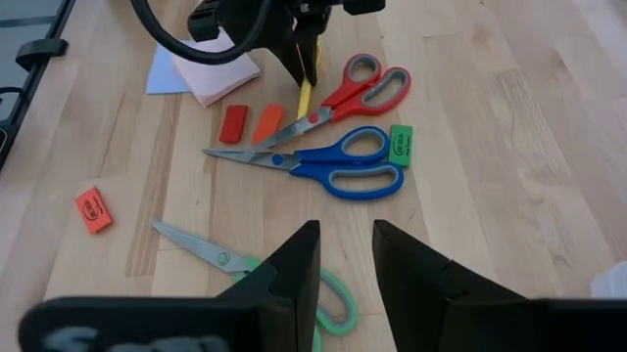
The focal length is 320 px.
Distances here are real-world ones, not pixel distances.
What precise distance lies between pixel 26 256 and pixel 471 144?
424 millimetres

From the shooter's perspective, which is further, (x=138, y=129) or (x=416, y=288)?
(x=138, y=129)

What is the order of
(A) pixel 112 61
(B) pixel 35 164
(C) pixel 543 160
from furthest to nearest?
(A) pixel 112 61
(B) pixel 35 164
(C) pixel 543 160

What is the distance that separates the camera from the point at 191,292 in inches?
10.22

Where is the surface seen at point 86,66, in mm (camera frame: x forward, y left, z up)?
(390, 284, 138)

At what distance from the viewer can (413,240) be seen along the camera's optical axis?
8.8 centimetres

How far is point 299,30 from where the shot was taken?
0.291 metres

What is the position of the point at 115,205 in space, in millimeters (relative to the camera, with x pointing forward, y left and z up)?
(300, 191, -27)

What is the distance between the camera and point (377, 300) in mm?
247

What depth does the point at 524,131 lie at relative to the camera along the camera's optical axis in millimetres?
305

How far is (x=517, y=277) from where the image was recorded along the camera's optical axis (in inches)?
9.71

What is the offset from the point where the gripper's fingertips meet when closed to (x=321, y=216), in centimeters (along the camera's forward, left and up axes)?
(17.2, 0.5, -1.6)

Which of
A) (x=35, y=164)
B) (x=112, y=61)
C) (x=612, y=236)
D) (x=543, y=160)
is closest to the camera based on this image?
(x=612, y=236)

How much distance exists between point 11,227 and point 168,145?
0.161 meters

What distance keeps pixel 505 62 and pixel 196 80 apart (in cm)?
34.0

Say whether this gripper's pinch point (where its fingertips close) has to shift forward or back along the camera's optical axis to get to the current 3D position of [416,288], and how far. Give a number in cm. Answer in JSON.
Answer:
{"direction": "back", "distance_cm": 3.9}

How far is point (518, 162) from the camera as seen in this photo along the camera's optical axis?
0.955 ft

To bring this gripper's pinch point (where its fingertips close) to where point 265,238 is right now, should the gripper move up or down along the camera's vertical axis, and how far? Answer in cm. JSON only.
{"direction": "down", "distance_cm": 3.4}

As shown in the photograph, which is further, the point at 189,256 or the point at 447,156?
the point at 447,156

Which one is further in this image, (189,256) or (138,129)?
(138,129)

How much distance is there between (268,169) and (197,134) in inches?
3.56

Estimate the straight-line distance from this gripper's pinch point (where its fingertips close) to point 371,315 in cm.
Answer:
16.3

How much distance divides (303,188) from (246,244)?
0.235 feet

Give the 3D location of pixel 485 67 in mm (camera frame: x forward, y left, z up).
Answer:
(345, -186, 120)

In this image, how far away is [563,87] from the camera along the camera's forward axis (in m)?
0.325

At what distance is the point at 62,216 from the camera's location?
0.983 feet

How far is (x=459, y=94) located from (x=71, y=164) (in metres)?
0.411
